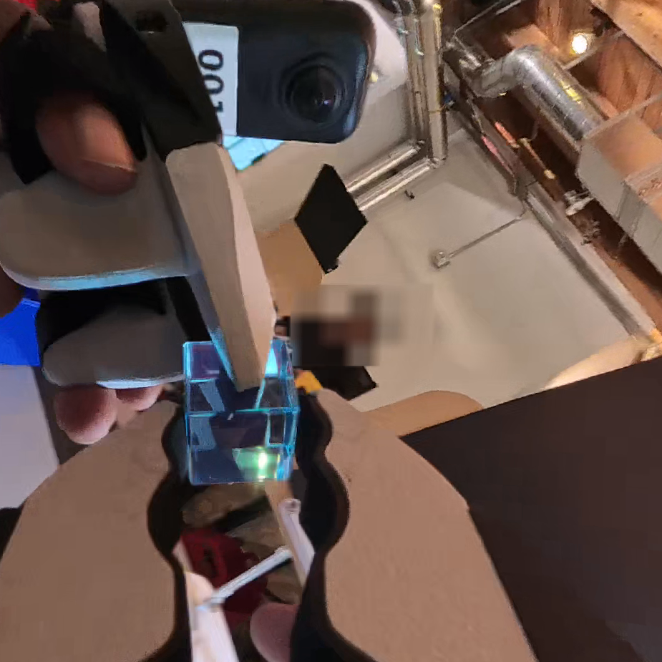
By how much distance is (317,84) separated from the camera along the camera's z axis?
0.233m

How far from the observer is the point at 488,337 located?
508.5cm

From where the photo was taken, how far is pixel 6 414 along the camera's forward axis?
1.439 ft

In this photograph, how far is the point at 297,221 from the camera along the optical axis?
7.738 ft

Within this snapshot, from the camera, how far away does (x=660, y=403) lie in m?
0.636
